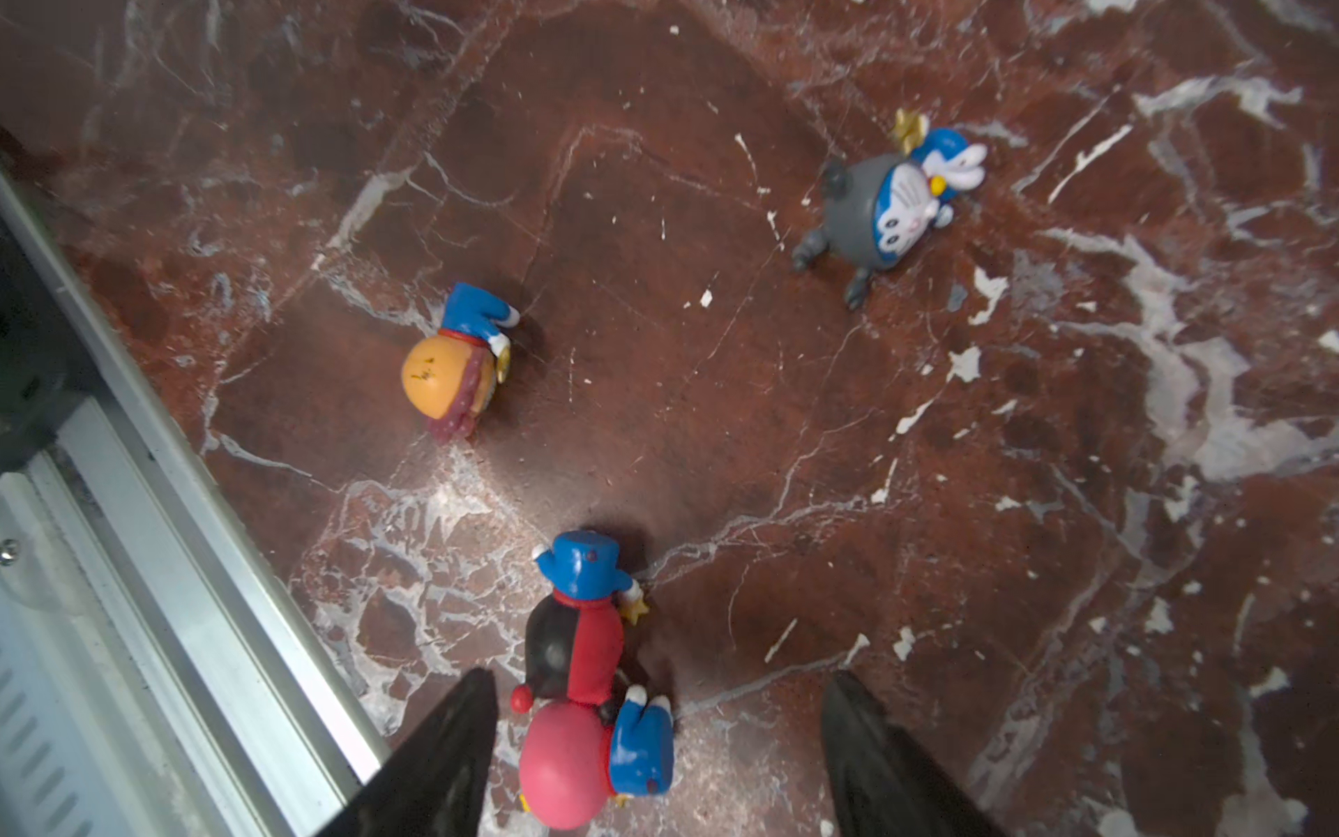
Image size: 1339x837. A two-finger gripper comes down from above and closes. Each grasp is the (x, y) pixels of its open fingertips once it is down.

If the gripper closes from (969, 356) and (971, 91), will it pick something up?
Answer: No

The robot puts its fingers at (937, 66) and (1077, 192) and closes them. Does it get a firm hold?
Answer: No

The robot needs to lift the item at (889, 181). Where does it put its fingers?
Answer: [[815, 158], [934, 282]]

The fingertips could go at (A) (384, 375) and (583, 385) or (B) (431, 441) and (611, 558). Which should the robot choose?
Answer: A

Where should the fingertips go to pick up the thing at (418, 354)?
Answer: [[450, 472], [518, 283]]

